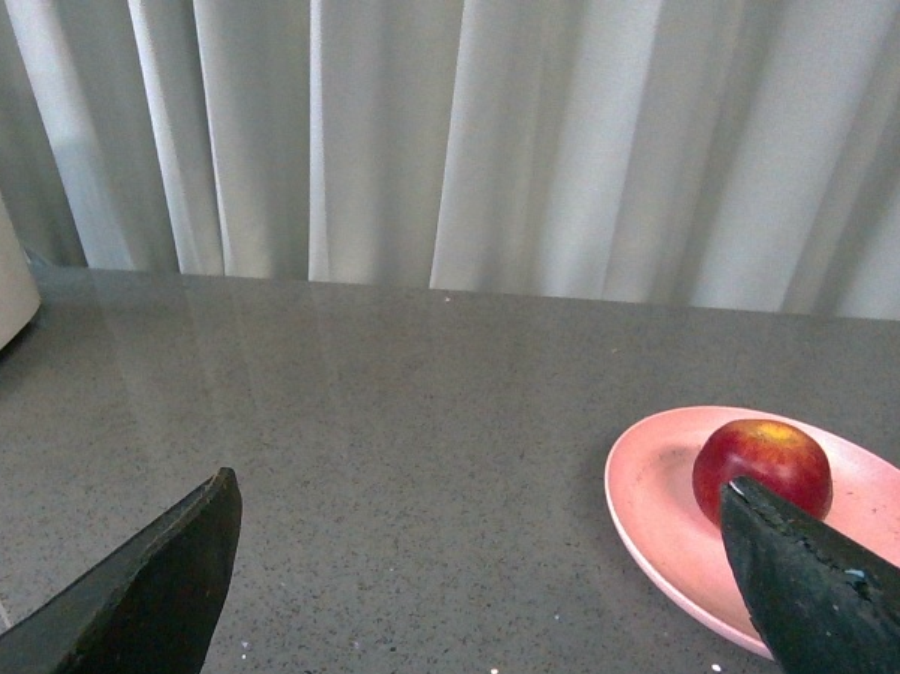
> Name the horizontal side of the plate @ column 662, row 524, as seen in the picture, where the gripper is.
left
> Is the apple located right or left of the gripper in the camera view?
right
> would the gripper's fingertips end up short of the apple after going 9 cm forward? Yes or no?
Yes.
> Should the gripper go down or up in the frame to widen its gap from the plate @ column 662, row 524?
up
